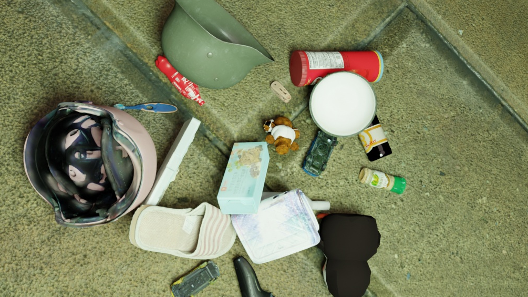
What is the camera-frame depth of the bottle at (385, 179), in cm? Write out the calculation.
Opposite edges: (359, 174), (406, 187)
Physical size across the view ≈ 11.7 cm
Size in pixels = √((406 − 359)² + (187 − 174)²) = 49 px
Focal length ≈ 480 px
Distance = focal length × physical size ÷ size in pixels = 480 × 11.7 ÷ 49 = 114.6 cm
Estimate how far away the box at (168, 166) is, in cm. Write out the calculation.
Opposite edges: (194, 117), (151, 205)
Physical size across the view ≈ 19.8 cm
Size in pixels = √((194 − 151)² + (205 − 117)²) = 98 px
Distance = focal length × physical size ÷ size in pixels = 480 × 19.8 ÷ 98 = 97.0 cm
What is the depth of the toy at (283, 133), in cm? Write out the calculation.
Opposite edges: (281, 116), (281, 154)
Physical size across the view ≈ 8.6 cm
Size in pixels = 154 − 116 = 38 px
Distance = focal length × physical size ÷ size in pixels = 480 × 8.6 ÷ 38 = 108.6 cm
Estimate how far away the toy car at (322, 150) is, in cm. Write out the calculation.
Opposite edges: (329, 134), (309, 174)
Physical size across the view ≈ 10.5 cm
Size in pixels = √((329 − 309)² + (174 − 134)²) = 45 px
Distance = focal length × physical size ÷ size in pixels = 480 × 10.5 ÷ 45 = 112.0 cm
